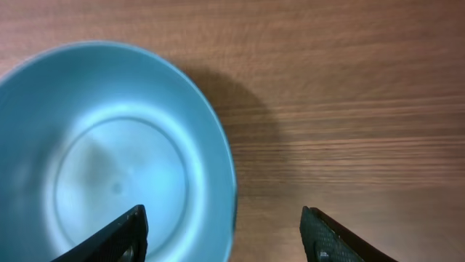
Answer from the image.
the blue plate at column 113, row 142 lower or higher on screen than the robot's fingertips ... higher
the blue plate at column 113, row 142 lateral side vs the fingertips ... left
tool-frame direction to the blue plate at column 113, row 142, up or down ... down
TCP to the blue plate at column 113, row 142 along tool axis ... 104mm
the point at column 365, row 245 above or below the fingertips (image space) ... below
